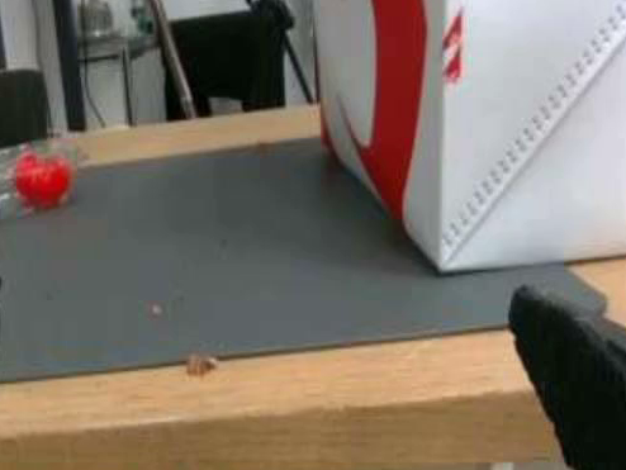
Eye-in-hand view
measured depth of the spot at pixel (93,275) - 33.0 centimetres
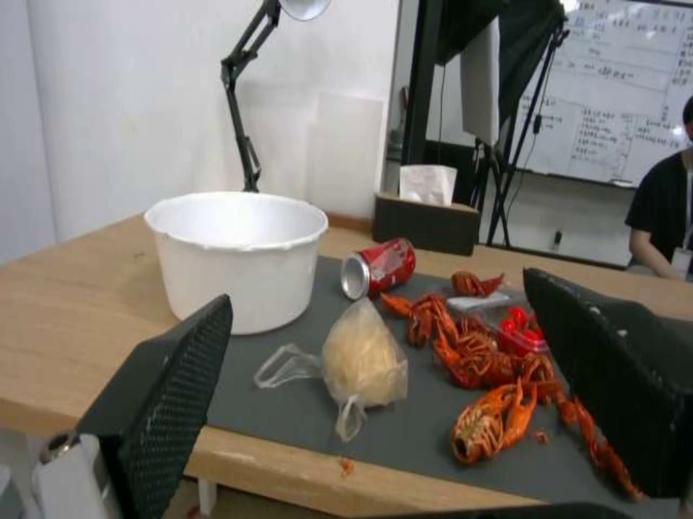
measured depth of the spot at pixel (63,135) - 97.3 centimetres
